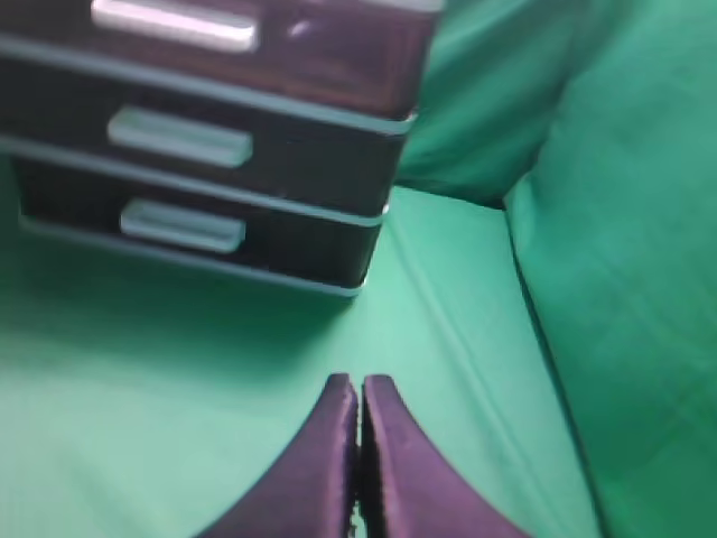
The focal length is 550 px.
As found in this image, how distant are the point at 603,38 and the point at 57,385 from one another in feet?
1.84

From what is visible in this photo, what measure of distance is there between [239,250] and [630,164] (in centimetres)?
34.4

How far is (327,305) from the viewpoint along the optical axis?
50.3cm

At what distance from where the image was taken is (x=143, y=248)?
48.8 cm

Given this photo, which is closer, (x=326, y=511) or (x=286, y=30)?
(x=326, y=511)

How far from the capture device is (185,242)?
448mm

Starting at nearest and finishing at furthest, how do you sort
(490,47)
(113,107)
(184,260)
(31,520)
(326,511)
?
(326,511)
(31,520)
(113,107)
(184,260)
(490,47)

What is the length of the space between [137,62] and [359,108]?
14.9cm

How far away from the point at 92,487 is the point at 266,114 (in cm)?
26.6

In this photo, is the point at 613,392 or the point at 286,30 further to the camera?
the point at 613,392

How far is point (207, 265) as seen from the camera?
496mm

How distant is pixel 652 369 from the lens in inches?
16.34

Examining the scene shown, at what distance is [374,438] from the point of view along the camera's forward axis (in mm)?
90

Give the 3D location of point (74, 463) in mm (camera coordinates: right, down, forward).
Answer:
(-184, 138, 356)

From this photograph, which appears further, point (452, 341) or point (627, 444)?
point (452, 341)

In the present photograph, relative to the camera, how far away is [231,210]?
17.30 inches

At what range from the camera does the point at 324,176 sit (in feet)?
1.34

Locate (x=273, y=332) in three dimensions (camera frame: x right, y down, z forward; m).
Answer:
(-0.074, 0.071, 0.468)

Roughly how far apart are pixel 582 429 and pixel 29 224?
50.4 centimetres

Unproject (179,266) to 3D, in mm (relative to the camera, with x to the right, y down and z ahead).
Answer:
(-163, 16, 495)

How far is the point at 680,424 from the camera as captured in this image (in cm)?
38.4

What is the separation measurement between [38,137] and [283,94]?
0.20m

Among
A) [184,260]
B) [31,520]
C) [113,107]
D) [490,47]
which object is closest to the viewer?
[31,520]
